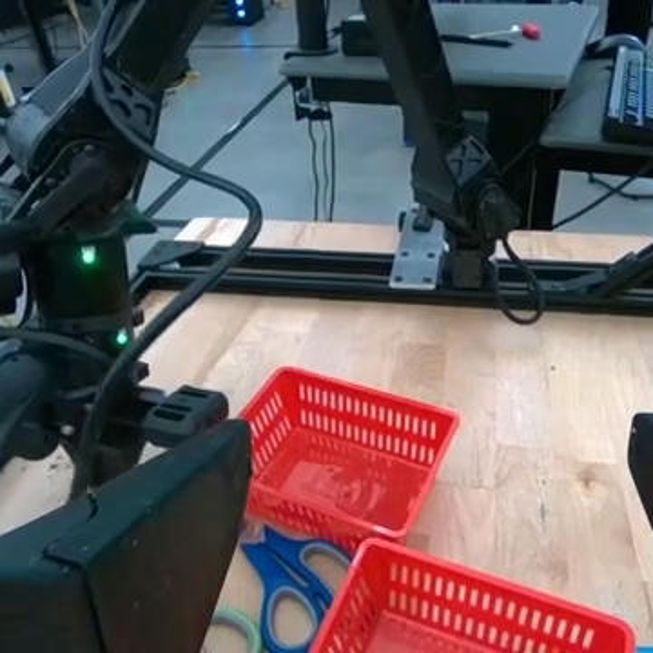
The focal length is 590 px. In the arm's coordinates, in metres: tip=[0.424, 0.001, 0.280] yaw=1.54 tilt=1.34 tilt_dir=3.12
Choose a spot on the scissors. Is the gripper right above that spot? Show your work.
Scissors: at (278, 554)
Going straight down, the gripper lands: below the image
Error right in the image ≈ -0.088 m
Error up in the image ≈ 0.169 m
Image right, in the arm's axes = (cos(yaw), sin(yaw)) = (cos(1.54), sin(1.54)) = (0.031, 1.000)
Image up, in the arm's axes = (-sin(yaw), cos(yaw)) = (-1.000, 0.031)
Move = error right × image right + error up × image up = -0.088 × (0.031, 1.000) + 0.169 × (-1.000, 0.031) = (-0.172, -0.083) m
Target = tip + move = (0.424, 0.001) + (-0.172, -0.083) = (0.252, -0.082) m
Length of the move = √((-0.172)² + (-0.083)²) = 0.191 m
Lined up (within 0.02 m)? 0.191 ≥ 0.02, so no
